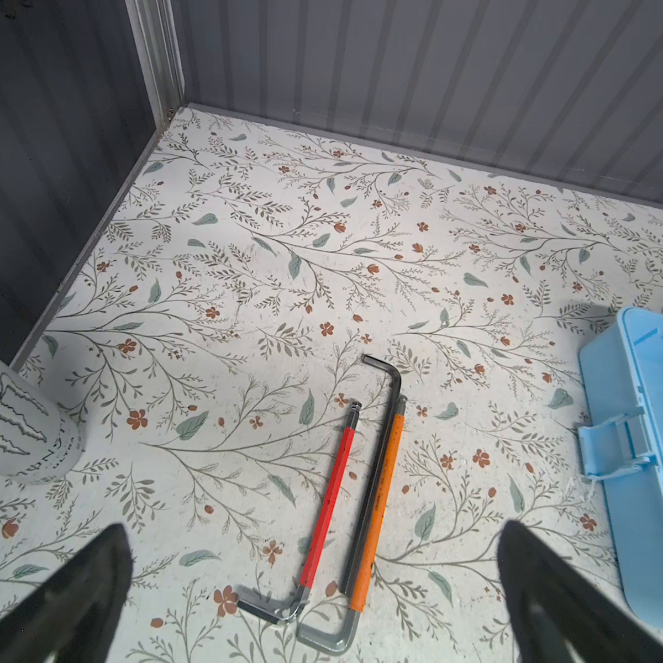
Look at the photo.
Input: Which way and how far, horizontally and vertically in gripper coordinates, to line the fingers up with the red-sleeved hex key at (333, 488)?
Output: 0.021 meters right, 0.172 meters down
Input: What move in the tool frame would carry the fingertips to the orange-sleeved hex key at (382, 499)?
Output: 0.063 meters right, 0.179 meters down, 0.167 meters forward
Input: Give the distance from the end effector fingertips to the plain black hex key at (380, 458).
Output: around 0.264 meters
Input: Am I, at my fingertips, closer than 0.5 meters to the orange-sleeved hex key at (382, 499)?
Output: yes
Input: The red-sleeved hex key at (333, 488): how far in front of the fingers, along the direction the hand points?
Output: around 0.173 meters
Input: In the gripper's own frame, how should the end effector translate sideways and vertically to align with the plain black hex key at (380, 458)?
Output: 0.066 meters right, 0.163 meters down
